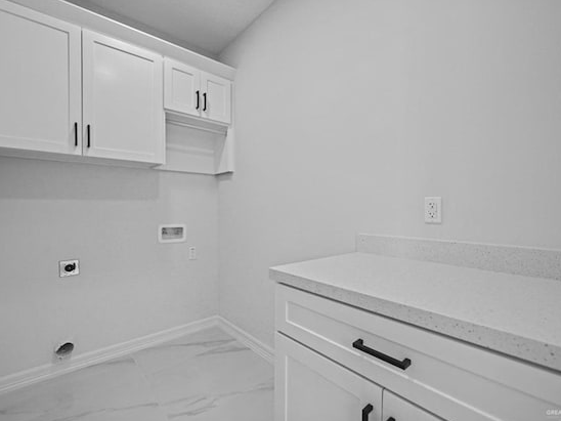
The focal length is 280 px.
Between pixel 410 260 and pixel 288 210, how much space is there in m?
0.90

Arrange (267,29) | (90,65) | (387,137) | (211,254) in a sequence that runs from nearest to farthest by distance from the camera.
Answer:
(387,137) → (90,65) → (267,29) → (211,254)

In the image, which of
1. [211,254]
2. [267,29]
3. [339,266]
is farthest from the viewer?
[211,254]

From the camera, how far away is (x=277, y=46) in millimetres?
2012

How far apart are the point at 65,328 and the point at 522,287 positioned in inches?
100

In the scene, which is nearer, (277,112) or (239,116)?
(277,112)

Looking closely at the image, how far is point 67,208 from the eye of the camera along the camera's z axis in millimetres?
1941

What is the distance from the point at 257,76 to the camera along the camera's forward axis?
2199 millimetres

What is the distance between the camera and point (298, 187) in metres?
1.87

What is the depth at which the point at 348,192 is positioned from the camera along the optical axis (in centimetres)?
156

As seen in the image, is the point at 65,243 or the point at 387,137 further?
the point at 65,243

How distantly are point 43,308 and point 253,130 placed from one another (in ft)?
6.30

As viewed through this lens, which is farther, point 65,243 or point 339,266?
point 65,243

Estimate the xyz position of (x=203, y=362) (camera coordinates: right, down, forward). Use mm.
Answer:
(-572, 1119, 2079)

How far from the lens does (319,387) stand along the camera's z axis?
0.93 m

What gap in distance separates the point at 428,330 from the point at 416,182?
2.58 ft

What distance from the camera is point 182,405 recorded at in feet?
5.36

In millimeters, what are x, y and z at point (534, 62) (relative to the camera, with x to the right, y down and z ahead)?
(875, -508, 970)

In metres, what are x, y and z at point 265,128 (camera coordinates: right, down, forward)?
(-0.11, -0.62, 2.12)

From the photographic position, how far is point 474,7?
1099mm

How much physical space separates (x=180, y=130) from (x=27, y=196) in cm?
116

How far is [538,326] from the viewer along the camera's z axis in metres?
0.57

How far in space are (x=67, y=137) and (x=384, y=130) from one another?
1809mm
